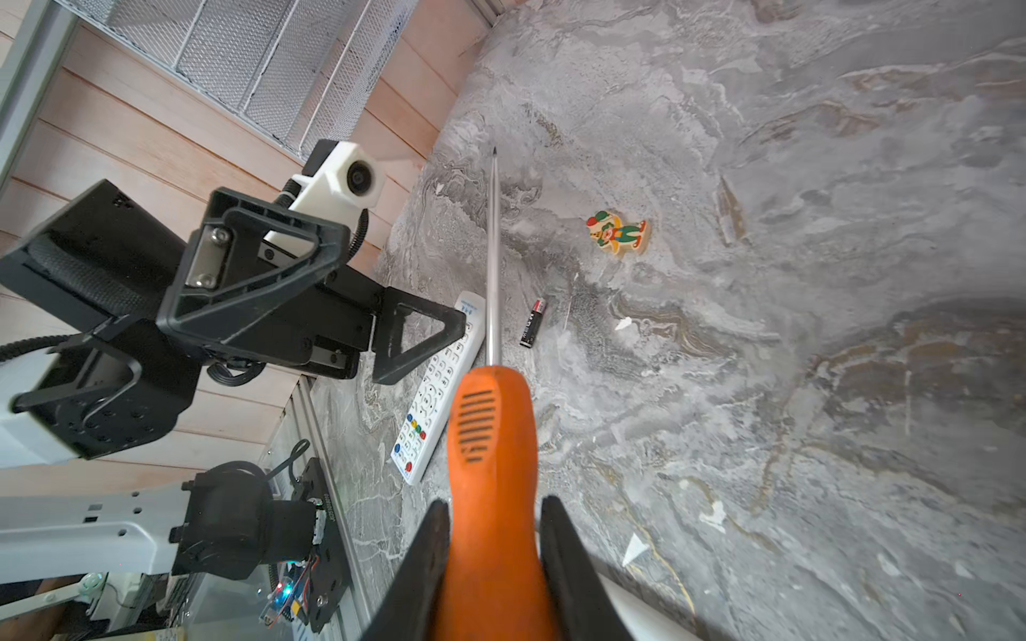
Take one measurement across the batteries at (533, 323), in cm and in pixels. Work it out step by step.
True size ≈ 4.1 cm
Opposite edges: (525, 346), (542, 299)
Size in pixels = √((542 - 525)² + (346 - 299)²) = 50 px
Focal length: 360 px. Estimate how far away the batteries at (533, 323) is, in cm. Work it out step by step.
Depth = focal length · true size / size in pixels = 360 · 4.1 / 50 = 29.5 cm
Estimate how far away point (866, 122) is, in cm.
19.7
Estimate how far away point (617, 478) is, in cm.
22.5
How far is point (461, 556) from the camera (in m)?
0.068
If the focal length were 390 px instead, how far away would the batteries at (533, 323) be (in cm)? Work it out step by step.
Depth = focal length · true size / size in pixels = 390 · 4.1 / 50 = 32.0 cm
